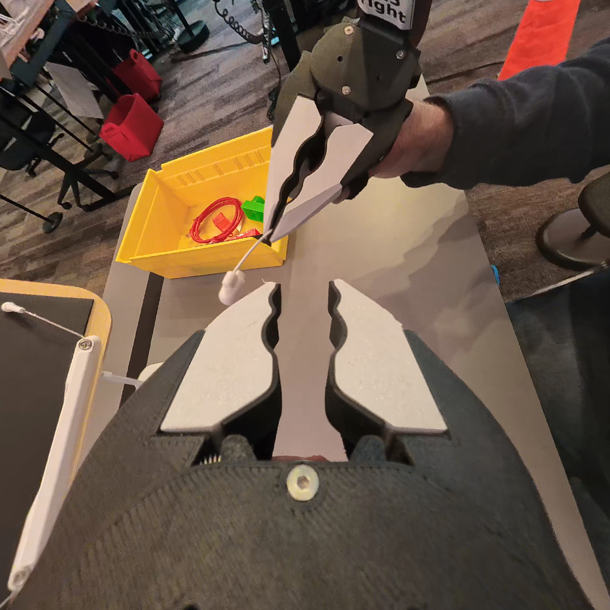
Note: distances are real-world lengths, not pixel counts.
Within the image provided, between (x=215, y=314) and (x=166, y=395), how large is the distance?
408mm

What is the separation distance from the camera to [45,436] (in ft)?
0.810

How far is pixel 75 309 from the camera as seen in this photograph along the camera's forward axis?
301 millimetres

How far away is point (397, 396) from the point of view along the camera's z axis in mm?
69

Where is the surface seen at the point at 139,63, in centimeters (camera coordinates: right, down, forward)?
(-156.8, -228.3, 242.2)

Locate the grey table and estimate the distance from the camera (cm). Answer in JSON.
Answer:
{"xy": [396, 264], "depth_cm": 37.0}

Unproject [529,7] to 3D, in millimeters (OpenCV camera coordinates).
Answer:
(723, -958, 824)

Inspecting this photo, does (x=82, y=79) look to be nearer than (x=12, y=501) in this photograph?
No

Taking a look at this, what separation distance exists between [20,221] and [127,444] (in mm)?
4327

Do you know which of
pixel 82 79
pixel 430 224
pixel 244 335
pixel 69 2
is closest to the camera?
pixel 244 335

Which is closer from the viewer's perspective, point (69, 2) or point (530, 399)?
point (530, 399)

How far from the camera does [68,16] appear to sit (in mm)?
1774

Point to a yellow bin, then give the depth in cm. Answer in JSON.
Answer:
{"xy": [158, 227], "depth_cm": 52.0}

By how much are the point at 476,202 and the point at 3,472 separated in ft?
4.658

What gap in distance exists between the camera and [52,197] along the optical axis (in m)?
2.799

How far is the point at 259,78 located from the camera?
205.6 cm

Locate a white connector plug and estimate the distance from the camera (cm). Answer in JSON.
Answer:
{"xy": [232, 286], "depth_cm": 17.3}

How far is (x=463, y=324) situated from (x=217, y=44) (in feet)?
11.947

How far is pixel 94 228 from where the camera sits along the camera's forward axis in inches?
86.41

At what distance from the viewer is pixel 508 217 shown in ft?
3.303

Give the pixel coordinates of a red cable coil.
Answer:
[218,219]
